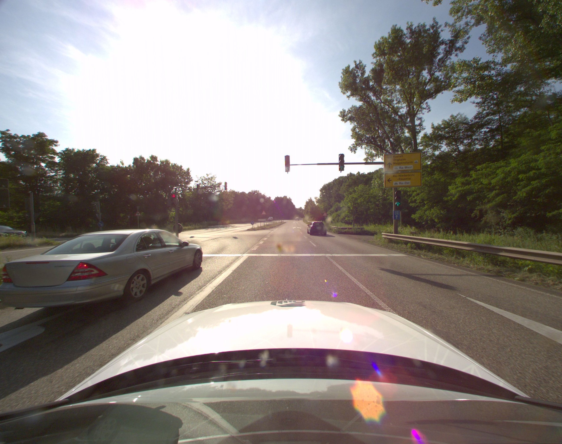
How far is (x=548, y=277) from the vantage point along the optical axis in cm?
510

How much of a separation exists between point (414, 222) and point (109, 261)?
34786 millimetres

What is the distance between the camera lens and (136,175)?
3954cm

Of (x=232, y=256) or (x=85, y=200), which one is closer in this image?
(x=232, y=256)

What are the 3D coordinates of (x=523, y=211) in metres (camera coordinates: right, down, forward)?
(18.57, -0.72, 16.39)

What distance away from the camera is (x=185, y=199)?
46686 millimetres

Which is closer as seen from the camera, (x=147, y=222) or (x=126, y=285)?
(x=126, y=285)

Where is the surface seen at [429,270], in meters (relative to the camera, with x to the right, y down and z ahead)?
(4.36, 1.49, 6.35)

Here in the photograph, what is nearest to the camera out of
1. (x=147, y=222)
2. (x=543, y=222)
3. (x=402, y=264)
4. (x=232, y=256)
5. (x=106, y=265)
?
(x=106, y=265)

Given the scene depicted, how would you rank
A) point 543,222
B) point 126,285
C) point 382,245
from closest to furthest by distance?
point 126,285, point 382,245, point 543,222

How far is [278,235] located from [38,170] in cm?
3926

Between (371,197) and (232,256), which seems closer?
(232,256)

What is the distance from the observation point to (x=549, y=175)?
570 inches

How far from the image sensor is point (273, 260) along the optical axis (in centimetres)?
795

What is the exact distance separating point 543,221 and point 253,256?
87.1ft

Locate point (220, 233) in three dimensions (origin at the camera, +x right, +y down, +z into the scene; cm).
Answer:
(-773, 148, 2538)

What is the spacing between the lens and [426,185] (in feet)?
92.6

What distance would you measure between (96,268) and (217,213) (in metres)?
56.5

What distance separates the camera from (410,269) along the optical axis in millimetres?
6517

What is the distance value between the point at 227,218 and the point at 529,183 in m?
61.2

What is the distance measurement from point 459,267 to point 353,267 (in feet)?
11.4

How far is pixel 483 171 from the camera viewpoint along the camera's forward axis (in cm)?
1787

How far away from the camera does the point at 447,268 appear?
6.68 meters
